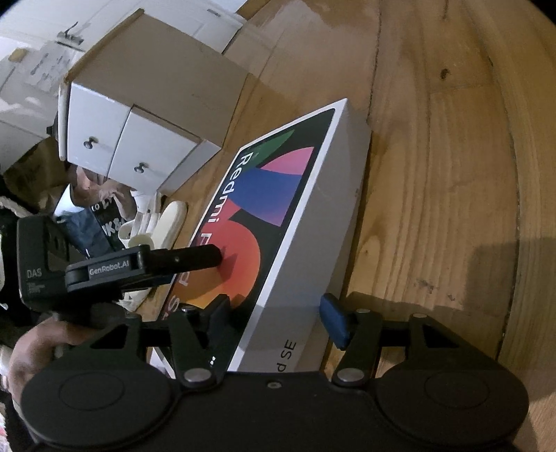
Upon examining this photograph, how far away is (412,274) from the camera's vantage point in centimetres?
14.5

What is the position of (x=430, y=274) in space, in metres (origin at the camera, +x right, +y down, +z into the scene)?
(0.094, 0.020, 0.135)

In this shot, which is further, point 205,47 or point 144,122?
point 205,47

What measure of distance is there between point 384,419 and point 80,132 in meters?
0.666

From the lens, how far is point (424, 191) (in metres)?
0.154

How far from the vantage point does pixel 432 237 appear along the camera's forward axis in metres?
0.141

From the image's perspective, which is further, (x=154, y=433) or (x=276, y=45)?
(x=276, y=45)

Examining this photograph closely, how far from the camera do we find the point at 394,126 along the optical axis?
0.615ft

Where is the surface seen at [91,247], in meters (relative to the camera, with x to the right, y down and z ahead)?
(-0.666, 0.024, 0.761)

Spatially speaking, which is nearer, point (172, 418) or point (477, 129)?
point (172, 418)

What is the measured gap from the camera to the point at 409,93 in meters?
0.182

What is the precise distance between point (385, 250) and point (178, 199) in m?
0.571

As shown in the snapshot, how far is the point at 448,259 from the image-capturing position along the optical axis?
12.9 cm

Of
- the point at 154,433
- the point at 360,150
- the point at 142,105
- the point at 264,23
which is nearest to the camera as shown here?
the point at 154,433

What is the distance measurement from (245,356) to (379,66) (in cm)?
29.8

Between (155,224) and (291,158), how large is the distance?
0.611 metres

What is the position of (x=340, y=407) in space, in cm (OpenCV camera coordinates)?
(1.4, 3.6, 4.6)

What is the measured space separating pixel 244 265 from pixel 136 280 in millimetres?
64

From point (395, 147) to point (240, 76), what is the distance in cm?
56.3

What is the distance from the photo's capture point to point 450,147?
0.469 ft

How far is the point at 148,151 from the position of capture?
48.7 cm

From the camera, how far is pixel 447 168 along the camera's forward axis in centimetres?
14.3

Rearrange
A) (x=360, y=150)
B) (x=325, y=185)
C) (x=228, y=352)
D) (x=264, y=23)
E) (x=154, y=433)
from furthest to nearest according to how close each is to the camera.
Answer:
1. (x=264, y=23)
2. (x=360, y=150)
3. (x=325, y=185)
4. (x=228, y=352)
5. (x=154, y=433)
